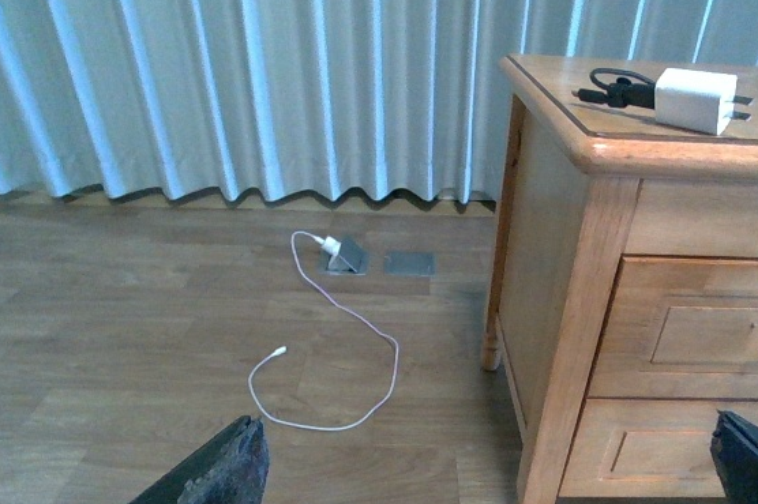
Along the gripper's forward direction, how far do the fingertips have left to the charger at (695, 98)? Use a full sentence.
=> The remaining forward travel before the fingers are even with the charger at (695, 98) is 32 cm.
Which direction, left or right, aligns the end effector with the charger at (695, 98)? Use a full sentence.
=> Relative to my fingers, the charger at (695, 98) is on my right.
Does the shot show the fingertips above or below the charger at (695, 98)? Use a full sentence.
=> The fingertips appear below the charger at (695, 98) in the shot.
